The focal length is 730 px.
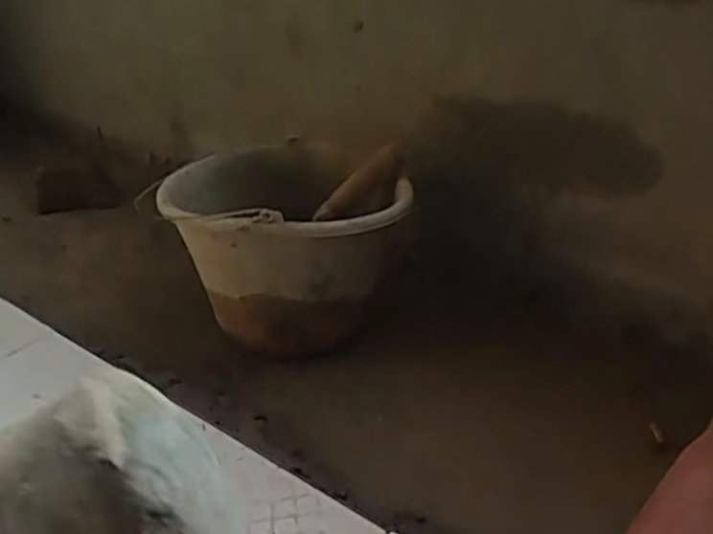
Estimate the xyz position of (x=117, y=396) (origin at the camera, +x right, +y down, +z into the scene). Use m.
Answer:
(-0.053, 0.029, 0.162)

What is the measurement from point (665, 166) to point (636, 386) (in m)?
0.265

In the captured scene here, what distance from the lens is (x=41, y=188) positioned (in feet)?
4.140

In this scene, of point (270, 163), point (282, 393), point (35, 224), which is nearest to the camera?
point (282, 393)

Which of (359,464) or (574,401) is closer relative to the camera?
(359,464)

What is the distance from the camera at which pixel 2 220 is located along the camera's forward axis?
4.109ft

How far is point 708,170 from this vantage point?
31.13 inches

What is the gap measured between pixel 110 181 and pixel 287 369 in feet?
2.176

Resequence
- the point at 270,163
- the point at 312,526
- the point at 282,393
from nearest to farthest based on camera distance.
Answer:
the point at 312,526
the point at 282,393
the point at 270,163

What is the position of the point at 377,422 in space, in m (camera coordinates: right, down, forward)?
(0.023, 0.172, 0.803)

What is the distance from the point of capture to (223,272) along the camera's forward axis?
0.830 metres

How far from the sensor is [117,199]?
4.567ft

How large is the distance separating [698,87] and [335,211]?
16.32 inches

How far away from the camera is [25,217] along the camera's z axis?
1.264 metres

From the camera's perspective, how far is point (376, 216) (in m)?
0.780

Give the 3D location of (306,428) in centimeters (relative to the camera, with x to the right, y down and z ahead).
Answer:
(-5.4, 17.4, 78.3)

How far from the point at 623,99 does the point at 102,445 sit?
2.357 ft

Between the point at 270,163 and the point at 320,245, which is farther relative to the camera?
the point at 270,163

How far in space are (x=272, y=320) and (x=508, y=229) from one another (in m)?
0.326

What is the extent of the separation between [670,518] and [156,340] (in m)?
0.819

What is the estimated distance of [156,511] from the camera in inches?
5.83

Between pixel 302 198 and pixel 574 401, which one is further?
pixel 302 198

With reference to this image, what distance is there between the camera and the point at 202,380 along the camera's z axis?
84.3 centimetres
